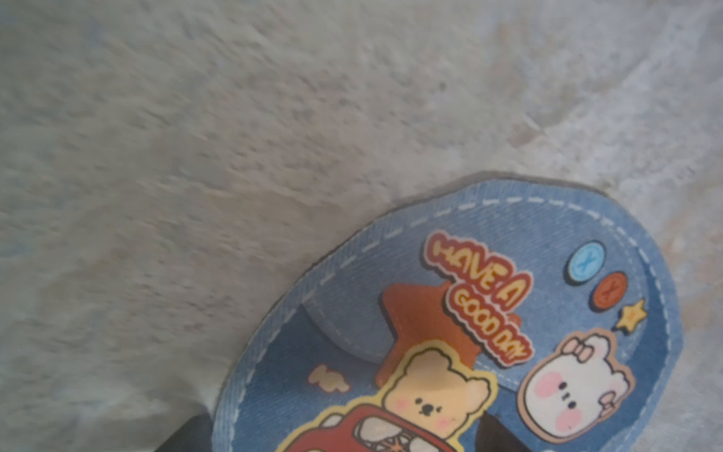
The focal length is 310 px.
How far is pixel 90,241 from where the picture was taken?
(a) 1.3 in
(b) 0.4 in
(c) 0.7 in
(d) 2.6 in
d
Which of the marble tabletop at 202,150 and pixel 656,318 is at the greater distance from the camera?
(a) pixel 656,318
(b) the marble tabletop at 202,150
a
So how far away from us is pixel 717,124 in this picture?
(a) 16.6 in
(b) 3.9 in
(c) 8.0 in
b
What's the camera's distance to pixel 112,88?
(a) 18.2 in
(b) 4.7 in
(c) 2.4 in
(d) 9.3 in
c
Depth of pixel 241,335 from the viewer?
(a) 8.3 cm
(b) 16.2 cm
a
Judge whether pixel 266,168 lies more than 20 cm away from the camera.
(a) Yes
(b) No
b
